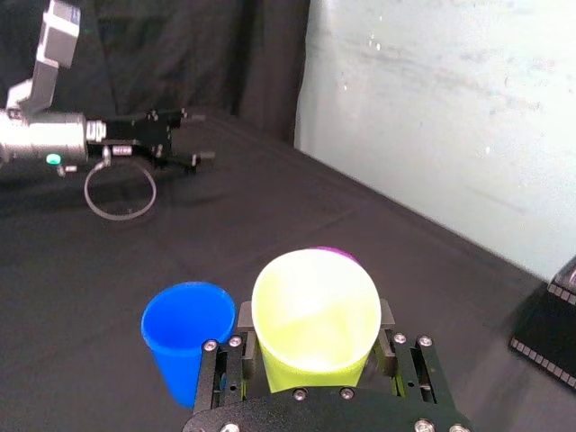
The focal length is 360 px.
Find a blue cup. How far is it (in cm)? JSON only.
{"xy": [184, 329], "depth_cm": 28.7}
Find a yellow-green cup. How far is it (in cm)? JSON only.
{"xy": [315, 311], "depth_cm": 18.9}
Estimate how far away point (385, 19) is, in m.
0.78
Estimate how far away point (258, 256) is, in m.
0.44
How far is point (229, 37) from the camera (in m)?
0.86
